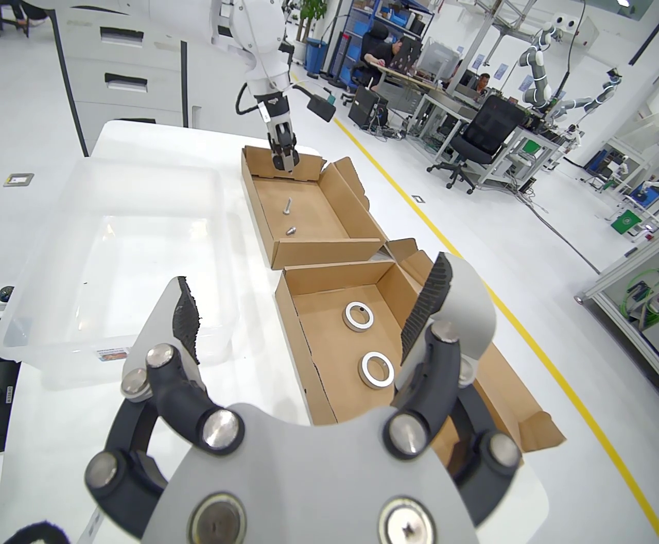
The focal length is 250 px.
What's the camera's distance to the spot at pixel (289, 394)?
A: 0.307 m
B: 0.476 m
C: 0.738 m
A: 0.307 m

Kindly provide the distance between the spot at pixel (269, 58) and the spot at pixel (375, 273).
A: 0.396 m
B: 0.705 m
A: 0.396 m

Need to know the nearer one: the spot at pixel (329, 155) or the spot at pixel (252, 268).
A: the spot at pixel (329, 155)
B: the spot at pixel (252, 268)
B: the spot at pixel (252, 268)

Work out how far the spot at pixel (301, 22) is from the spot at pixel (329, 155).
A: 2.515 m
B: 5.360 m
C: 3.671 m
C: 3.671 m

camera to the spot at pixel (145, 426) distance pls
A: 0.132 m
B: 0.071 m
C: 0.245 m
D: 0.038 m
B: 0.071 m

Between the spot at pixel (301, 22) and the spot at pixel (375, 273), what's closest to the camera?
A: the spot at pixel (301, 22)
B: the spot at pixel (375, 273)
B: the spot at pixel (375, 273)

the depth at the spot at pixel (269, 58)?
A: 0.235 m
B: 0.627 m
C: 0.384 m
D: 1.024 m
C: 0.384 m

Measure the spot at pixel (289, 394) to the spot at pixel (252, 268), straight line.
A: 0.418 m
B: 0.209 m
B: 0.209 m

